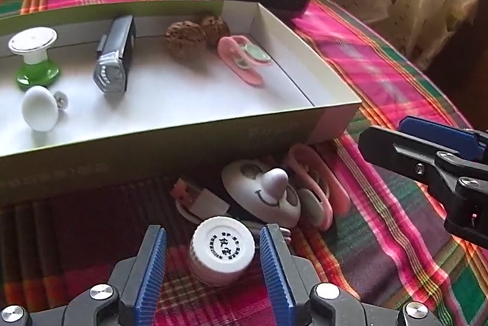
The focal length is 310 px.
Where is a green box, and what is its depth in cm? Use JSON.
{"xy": [139, 160], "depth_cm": 13.8}
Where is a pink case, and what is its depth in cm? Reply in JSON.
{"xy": [243, 58], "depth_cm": 22.9}
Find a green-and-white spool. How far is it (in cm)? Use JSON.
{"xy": [33, 56], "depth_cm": 16.5}
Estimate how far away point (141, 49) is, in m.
0.230
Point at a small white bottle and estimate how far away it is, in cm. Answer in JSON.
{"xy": [223, 254], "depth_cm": 11.9}
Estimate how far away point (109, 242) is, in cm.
13.0
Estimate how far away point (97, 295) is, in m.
0.075
